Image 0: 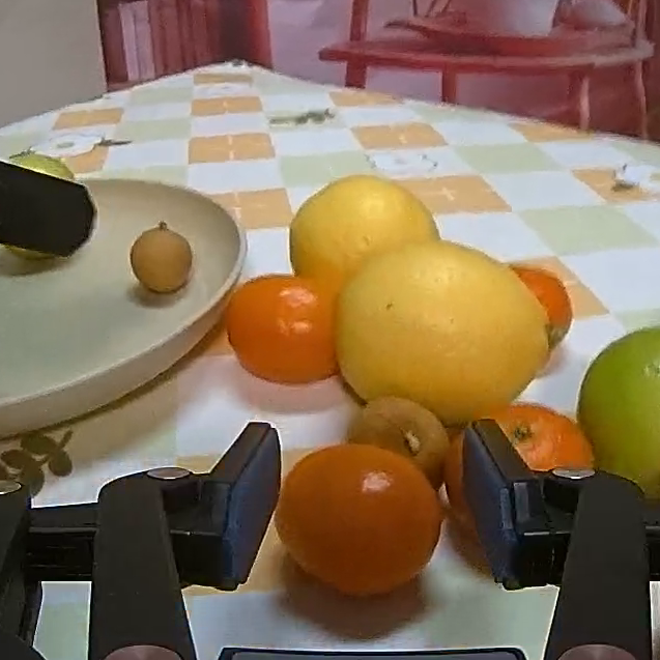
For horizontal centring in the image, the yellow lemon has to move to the left.
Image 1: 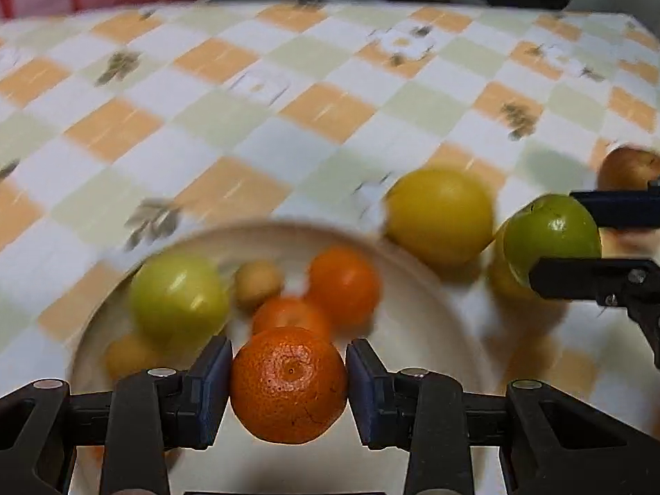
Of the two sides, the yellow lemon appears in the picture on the right.
